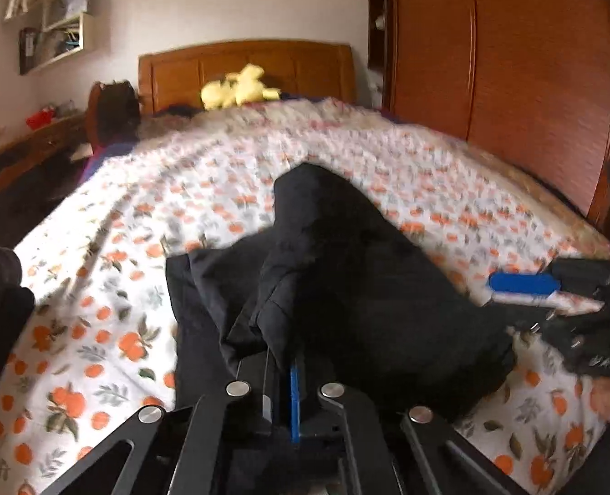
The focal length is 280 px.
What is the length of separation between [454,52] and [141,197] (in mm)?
1371

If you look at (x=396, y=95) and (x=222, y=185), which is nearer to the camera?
(x=222, y=185)

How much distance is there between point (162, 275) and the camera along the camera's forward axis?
0.320m

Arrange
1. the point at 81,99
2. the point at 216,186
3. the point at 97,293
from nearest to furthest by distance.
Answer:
the point at 97,293 < the point at 216,186 < the point at 81,99

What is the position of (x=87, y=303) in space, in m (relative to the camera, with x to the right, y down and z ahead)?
(-0.268, 0.066, 0.265)

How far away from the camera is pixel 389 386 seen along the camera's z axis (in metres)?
0.133

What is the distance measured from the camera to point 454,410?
0.143 meters

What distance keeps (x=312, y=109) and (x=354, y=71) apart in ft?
2.181

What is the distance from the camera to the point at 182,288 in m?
0.267

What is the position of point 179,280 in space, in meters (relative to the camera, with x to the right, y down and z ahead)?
(-0.135, 0.034, 0.279)

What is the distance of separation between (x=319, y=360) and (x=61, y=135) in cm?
184.6

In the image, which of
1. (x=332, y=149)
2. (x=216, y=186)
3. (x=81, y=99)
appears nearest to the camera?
(x=216, y=186)

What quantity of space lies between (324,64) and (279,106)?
0.604 metres

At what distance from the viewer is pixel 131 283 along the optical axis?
1.001ft

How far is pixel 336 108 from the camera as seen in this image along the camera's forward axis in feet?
4.917

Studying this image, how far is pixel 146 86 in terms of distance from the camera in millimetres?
1382

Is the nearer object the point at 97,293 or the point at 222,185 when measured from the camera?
the point at 97,293

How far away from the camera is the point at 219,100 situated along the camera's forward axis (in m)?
1.404

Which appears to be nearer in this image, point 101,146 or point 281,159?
point 281,159

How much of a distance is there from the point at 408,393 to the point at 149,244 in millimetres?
391

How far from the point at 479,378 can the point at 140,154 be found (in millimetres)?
1150

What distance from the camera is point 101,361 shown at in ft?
0.676

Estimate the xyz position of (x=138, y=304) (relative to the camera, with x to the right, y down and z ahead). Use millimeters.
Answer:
(-193, 64, 279)
